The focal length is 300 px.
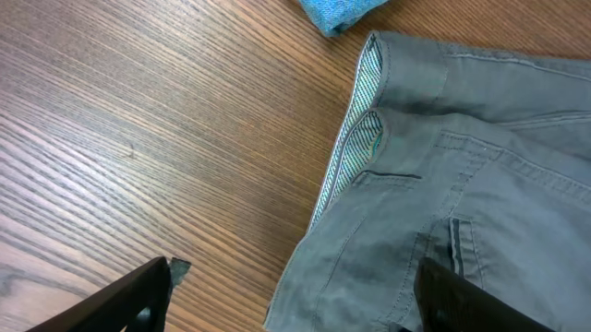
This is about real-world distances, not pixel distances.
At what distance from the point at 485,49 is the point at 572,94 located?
2.76 inches

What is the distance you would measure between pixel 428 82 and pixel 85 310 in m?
0.195

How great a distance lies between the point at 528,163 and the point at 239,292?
23.6 centimetres

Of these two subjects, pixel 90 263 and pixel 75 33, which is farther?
pixel 90 263

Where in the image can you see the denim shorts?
(337, 11)

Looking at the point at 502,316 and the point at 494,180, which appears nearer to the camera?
the point at 502,316

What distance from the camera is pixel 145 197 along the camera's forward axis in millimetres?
208

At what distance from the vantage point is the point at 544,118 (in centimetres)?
20.6

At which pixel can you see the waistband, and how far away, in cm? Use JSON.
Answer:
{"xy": [355, 138], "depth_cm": 19.6}

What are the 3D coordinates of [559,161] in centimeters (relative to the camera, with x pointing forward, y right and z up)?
(21.6, 19.2, 0.3)

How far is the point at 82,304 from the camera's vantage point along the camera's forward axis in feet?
0.212

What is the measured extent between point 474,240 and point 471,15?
156 mm

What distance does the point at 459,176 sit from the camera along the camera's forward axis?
0.211 m

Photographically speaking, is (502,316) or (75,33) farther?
(75,33)

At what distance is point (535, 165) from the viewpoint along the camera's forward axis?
8.45 inches

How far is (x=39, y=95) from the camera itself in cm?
18.5

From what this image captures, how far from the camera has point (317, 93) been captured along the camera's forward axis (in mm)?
193

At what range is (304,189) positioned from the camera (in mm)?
213

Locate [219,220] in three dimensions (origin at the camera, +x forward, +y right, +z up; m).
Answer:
(0.216, -0.056, -0.039)
